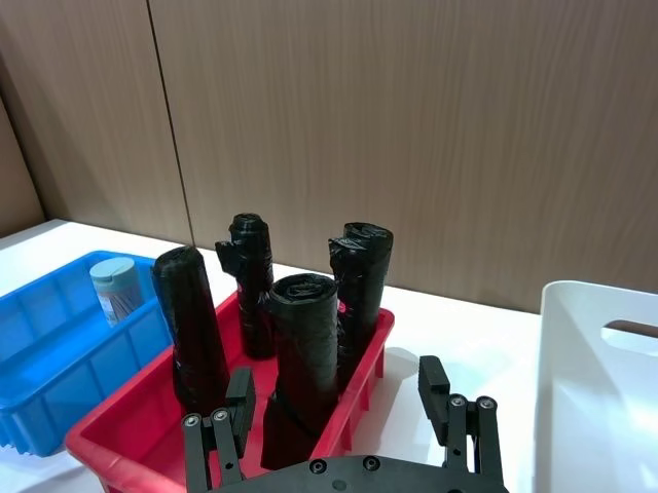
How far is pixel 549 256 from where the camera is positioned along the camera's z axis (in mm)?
478

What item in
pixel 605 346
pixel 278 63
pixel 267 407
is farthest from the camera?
pixel 278 63

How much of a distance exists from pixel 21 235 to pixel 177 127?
1.411ft

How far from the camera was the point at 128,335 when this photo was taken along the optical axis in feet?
1.322

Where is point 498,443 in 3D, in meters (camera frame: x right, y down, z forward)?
(0.054, 0.063, 0.128)

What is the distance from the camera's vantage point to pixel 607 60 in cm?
37.9

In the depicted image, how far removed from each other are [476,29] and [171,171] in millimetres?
491

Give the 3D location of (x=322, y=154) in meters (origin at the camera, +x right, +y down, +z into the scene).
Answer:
(-0.007, -0.125, 0.545)

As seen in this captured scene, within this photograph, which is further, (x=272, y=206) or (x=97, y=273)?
(x=272, y=206)

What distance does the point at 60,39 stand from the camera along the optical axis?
0.643m

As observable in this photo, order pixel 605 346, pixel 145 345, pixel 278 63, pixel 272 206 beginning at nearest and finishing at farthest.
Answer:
pixel 605 346, pixel 145 345, pixel 278 63, pixel 272 206

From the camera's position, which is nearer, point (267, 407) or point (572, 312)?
point (267, 407)

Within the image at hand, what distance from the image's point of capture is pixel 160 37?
0.569 metres

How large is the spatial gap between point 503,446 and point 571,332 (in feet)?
0.401

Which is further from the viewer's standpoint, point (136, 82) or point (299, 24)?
point (136, 82)

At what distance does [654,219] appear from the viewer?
1.366ft

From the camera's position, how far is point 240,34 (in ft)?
1.709

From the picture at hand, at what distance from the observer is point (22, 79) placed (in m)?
0.716

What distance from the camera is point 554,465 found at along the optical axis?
329 mm

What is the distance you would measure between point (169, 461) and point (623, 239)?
0.503 m

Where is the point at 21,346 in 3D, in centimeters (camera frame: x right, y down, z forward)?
(-35.1, 11.5, 46.0)

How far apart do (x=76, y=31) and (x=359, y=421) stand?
2.288ft

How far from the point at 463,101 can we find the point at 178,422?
17.30 inches
